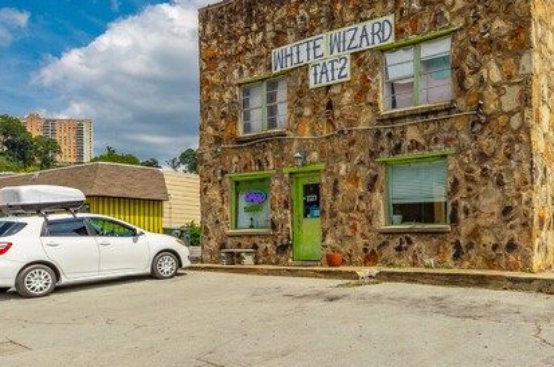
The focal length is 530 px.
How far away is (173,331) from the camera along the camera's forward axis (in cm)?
722

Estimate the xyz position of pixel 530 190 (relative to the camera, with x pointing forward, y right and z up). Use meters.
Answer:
(9.33, 4.85, -0.13)

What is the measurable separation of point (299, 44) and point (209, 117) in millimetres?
4012

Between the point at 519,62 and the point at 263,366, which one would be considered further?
the point at 519,62

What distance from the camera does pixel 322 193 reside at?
1316 cm

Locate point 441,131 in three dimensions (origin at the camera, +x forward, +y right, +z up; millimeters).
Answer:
(10783, 3526, 1115)

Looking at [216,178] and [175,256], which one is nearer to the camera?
[175,256]

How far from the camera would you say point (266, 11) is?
14.9 metres

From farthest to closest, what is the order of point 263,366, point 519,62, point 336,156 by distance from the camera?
point 336,156 → point 519,62 → point 263,366

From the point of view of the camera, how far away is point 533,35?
949cm

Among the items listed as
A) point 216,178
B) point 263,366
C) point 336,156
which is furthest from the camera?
point 216,178

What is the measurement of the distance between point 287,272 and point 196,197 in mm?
23837

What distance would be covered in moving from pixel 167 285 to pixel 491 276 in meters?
6.80

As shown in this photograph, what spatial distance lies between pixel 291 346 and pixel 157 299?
4.73m

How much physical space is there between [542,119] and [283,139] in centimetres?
670

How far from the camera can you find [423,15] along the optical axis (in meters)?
11.2

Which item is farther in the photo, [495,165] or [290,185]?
[290,185]

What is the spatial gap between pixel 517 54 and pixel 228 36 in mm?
8883

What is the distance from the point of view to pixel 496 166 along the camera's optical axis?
9.83 metres

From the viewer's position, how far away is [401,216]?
38.4 feet

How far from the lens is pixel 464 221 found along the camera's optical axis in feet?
34.0

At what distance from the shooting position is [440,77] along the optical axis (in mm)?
11077

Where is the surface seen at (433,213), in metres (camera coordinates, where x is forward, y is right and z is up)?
(11.05, 3.44, -0.65)
